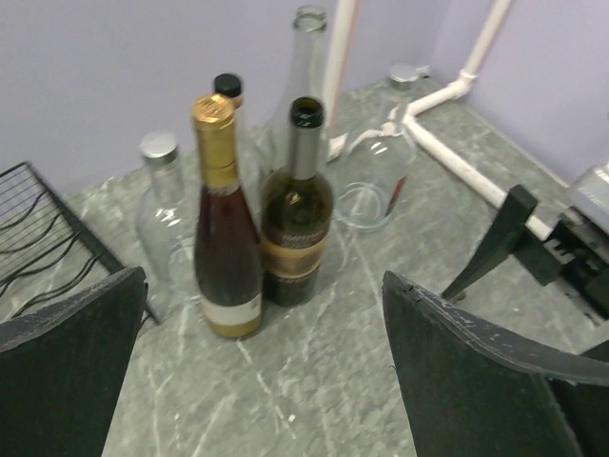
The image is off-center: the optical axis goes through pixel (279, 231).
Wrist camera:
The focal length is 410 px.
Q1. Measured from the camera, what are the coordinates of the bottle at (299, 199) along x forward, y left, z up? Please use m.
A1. 0.383, -0.018, 0.029

